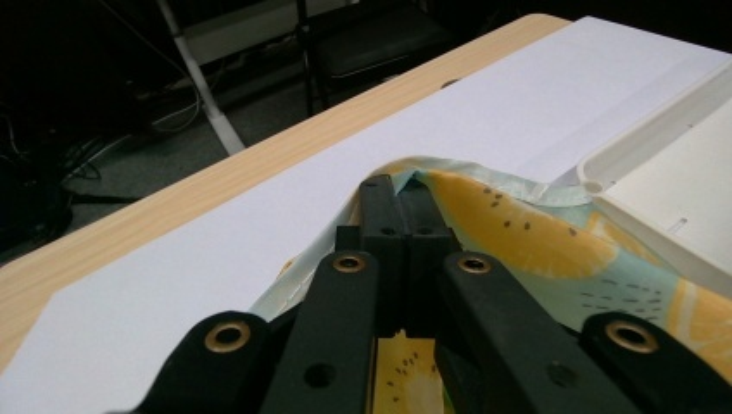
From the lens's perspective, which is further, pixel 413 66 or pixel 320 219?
pixel 413 66

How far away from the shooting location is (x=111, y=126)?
5.124 feet

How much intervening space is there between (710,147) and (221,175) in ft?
1.55

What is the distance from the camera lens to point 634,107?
383 mm

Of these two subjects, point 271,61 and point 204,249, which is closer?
point 204,249

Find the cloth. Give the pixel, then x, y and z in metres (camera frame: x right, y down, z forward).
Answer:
[520, 233], at (0.063, 0.011, 0.152)

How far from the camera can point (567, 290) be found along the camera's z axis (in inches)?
6.13

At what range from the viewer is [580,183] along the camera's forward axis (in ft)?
0.91

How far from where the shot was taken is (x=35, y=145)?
1515 millimetres

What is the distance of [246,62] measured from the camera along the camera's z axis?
2.03 m

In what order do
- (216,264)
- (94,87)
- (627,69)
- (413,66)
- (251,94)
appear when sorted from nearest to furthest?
1. (216,264)
2. (627,69)
3. (413,66)
4. (94,87)
5. (251,94)

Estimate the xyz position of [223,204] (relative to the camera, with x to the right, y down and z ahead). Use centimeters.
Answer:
(-13.8, -0.3, 36.3)

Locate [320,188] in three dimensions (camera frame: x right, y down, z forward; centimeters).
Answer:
(-4.4, -1.8, 36.0)

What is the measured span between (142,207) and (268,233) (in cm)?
17.0

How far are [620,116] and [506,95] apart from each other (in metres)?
0.11

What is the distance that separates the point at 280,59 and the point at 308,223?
6.278ft

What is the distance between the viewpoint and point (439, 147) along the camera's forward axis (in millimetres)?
378

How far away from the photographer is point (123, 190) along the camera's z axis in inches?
56.53
